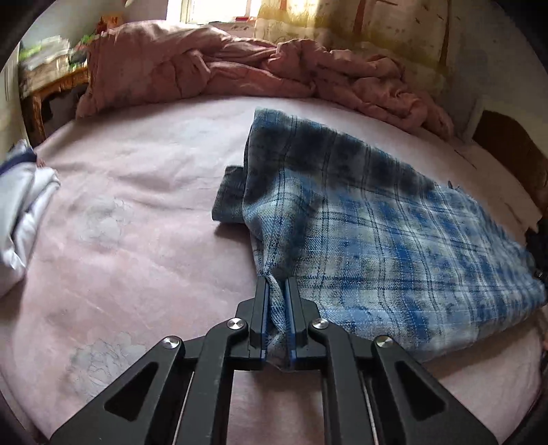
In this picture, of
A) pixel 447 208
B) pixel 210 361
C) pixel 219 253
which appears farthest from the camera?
pixel 447 208

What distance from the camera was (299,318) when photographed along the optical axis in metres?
0.083

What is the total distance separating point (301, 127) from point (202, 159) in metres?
0.142

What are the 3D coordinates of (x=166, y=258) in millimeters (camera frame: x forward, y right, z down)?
(149, -83, 23)

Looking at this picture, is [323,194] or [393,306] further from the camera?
[323,194]

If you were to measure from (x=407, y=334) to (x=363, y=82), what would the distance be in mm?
773

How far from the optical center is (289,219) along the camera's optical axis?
0.137m

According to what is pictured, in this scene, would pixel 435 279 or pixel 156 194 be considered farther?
pixel 156 194

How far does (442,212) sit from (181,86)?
634 millimetres

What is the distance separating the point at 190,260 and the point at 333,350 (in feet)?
0.405

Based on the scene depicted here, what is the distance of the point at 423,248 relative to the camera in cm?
15.3

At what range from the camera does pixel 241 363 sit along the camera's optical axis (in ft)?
0.212

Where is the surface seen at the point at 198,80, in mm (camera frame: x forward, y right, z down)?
(445, -204, -404)

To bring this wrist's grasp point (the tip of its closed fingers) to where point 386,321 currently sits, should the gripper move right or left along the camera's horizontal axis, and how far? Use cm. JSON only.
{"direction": "right", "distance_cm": 6.5}

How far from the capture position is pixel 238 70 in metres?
0.480

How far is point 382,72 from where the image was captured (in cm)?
56.6

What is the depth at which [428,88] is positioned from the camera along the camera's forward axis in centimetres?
73.2

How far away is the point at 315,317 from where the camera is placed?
8.6 cm

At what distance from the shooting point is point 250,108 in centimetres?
43.0

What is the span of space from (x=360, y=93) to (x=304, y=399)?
78.2 centimetres

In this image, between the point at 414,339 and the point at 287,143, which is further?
the point at 287,143

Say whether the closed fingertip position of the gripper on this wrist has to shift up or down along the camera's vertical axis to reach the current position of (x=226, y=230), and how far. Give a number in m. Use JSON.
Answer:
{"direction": "up", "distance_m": 0.033}

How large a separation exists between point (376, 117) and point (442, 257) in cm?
60.4

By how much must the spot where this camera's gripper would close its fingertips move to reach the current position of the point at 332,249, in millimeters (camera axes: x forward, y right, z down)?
(9, 41, -20)

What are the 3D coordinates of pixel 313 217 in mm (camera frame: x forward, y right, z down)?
(152, 29, -8)

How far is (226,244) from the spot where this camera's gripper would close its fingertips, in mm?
54

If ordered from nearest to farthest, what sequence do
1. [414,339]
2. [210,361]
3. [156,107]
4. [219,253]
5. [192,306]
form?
[210,361] → [414,339] → [192,306] → [219,253] → [156,107]
